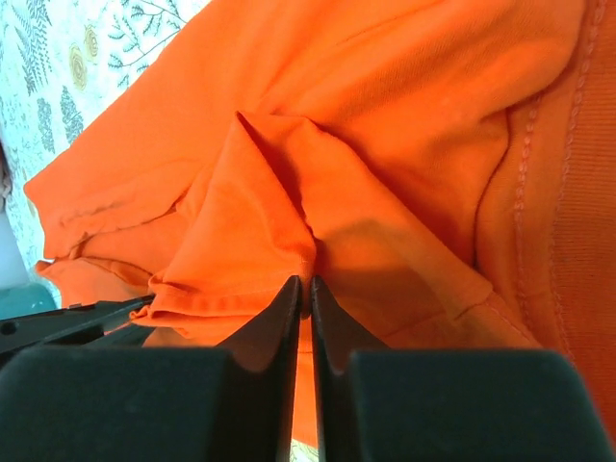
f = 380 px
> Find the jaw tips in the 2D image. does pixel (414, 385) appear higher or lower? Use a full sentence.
In the 2D image, pixel (414, 385) appears lower than the jaw tips.
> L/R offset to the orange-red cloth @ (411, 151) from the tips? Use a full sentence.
In the left-right direction, the orange-red cloth @ (411, 151) is displaced from the claw by 3.1 cm to the right.
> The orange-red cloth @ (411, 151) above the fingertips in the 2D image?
Yes.
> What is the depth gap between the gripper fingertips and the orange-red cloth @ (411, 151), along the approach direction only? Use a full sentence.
Projected onto the approach axis, the distance from the fingertips to the orange-red cloth @ (411, 151) comes to 0.7 cm.
